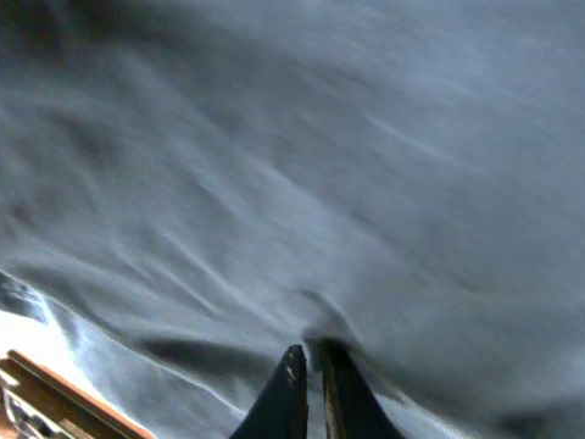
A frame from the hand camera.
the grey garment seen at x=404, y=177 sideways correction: right by 1.5 centimeters
